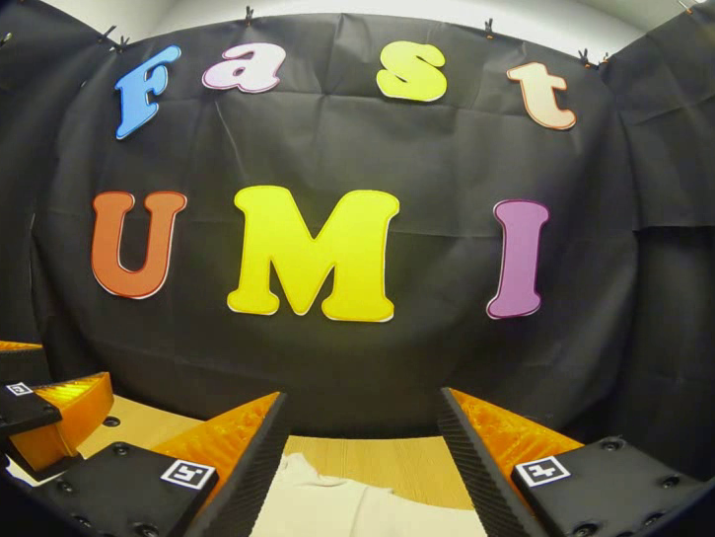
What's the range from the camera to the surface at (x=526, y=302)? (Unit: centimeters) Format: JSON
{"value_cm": 68.3}
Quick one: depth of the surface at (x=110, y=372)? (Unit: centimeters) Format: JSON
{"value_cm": 67.1}
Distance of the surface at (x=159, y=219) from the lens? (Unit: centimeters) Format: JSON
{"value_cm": 67.6}
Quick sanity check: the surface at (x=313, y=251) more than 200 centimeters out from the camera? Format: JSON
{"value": false}
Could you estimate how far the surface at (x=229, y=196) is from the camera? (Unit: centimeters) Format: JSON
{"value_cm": 68.3}
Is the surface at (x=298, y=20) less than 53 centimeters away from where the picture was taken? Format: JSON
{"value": false}
